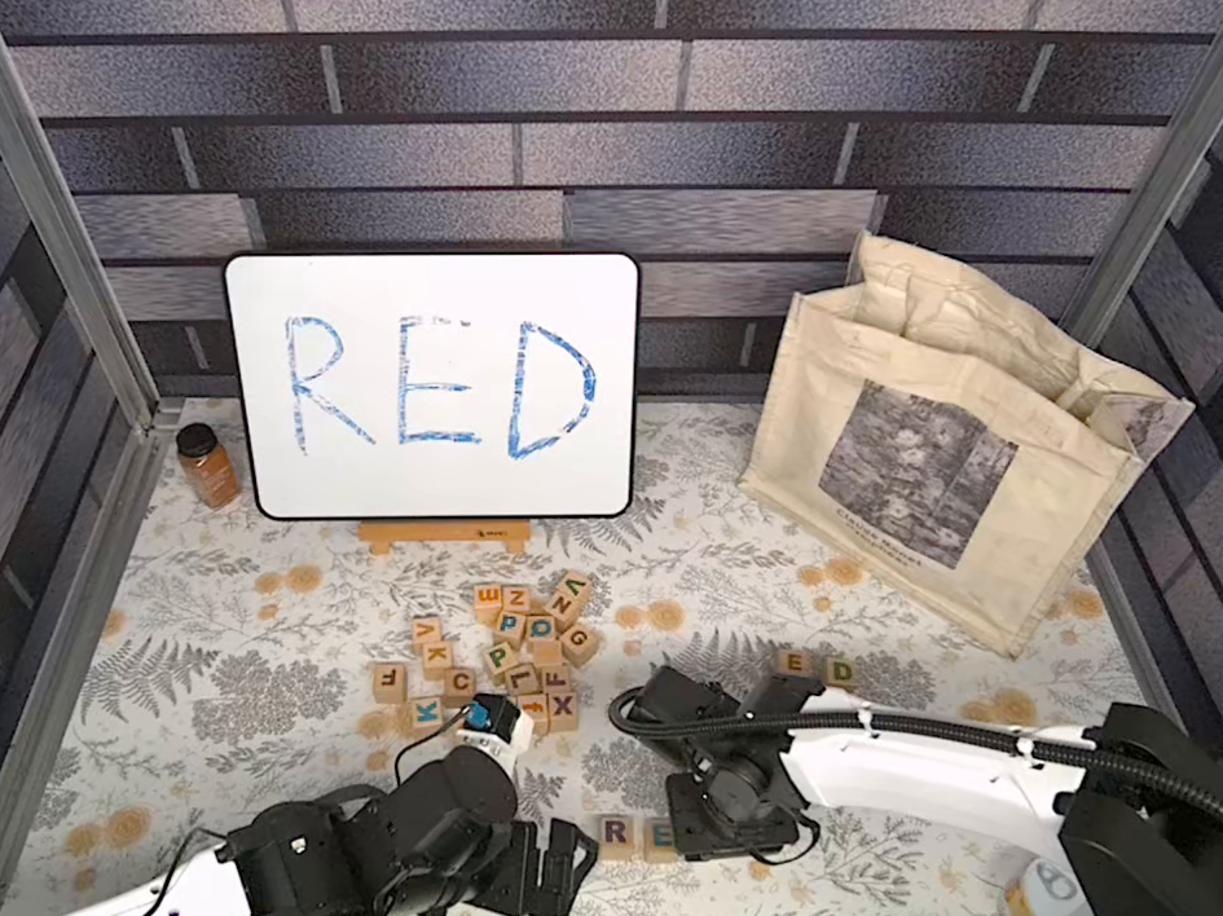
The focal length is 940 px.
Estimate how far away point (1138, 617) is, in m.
1.087
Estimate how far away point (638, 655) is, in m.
1.006
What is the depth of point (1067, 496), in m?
0.847
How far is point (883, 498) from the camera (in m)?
0.986
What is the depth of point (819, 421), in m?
0.987
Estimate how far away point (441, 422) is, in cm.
99.5
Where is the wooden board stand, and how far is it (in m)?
(515, 536), 1.058 m
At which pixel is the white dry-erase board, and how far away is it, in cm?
(381, 384), 98.4 cm
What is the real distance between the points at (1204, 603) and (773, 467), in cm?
45.5
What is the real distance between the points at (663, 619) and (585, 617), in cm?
8.6
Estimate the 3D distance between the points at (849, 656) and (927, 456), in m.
0.227
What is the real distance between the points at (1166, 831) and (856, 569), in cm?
58.5
